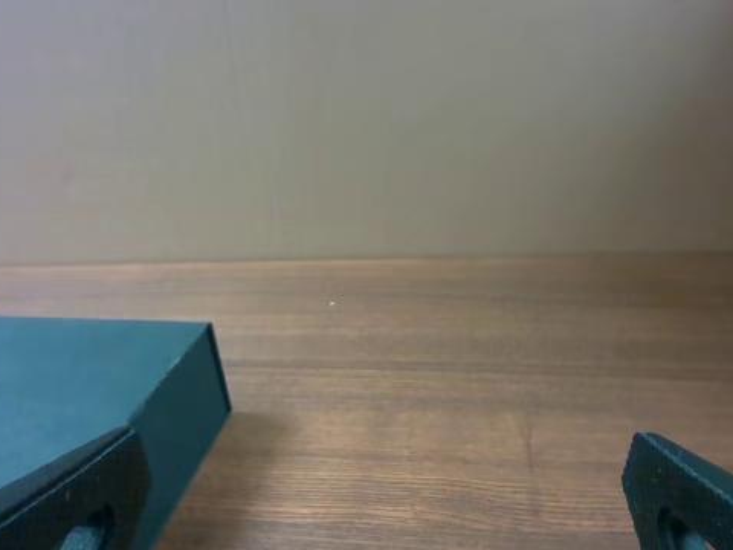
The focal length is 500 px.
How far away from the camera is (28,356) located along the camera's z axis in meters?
0.334

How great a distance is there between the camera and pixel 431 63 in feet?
1.758

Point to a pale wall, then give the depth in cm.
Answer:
[393, 122], 56.8 cm

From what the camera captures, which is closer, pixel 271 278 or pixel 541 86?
pixel 541 86

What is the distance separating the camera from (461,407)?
378 millimetres

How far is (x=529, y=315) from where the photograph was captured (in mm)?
490

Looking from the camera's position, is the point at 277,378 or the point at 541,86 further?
the point at 541,86

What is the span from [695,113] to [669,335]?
0.865 feet

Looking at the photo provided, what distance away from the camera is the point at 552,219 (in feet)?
1.963

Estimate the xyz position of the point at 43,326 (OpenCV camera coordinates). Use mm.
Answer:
(-236, 38, 371)

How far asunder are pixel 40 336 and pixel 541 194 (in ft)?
1.692

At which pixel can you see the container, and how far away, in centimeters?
[43, 388], 30.1 centimeters

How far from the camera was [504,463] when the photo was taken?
1.069 ft

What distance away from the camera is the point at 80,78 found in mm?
582

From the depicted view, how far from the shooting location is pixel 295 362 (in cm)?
44.6

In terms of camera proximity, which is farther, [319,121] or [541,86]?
[319,121]

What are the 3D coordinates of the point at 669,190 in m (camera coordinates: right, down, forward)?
(0.359, -0.100, 0.567)

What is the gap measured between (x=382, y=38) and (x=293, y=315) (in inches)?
12.22

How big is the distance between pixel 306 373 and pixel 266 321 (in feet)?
0.342
